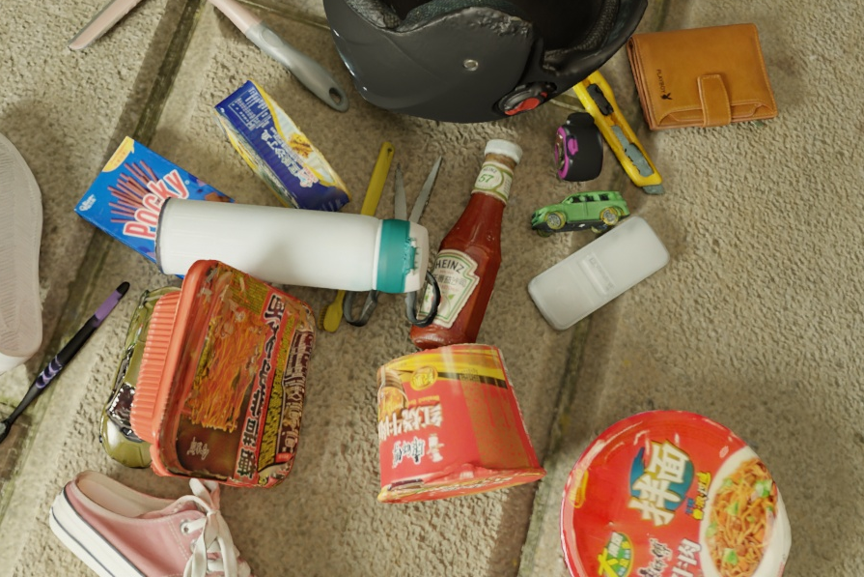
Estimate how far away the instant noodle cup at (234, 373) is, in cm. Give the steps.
Opposite edges: (232, 267), (201, 479)
Real size ~ 17.4 cm
Size in the image = sqrt((232 - 201)**2 + (479 - 267)**2) = 214 px
Focal length ~ 890 px
Depth = focal length * real size / size in the image = 890 * 17.4 / 214 = 72.4 cm
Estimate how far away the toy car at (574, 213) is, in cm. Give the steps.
Opposite edges: (531, 216), (629, 212)
Real size ~ 9.2 cm
Size in the image = sqrt((629 - 531)**2 + (216 - 212)**2) = 98 px
Depth = focal length * real size / size in the image = 890 * 9.2 / 98 = 83.6 cm
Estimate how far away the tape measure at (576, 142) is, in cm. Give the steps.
Opposite edges: (579, 111), (579, 182)
Real size ~ 6.6 cm
Size in the image = 182 - 111 = 71 px
Depth = focal length * real size / size in the image = 890 * 6.6 / 71 = 82.7 cm
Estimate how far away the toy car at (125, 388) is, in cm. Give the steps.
Opposite edges: (149, 290), (121, 465)
Real size ~ 15.2 cm
Size in the image = sqrt((149 - 121)**2 + (465 - 290)**2) = 177 px
Depth = focal length * real size / size in the image = 890 * 15.2 / 177 = 76.4 cm
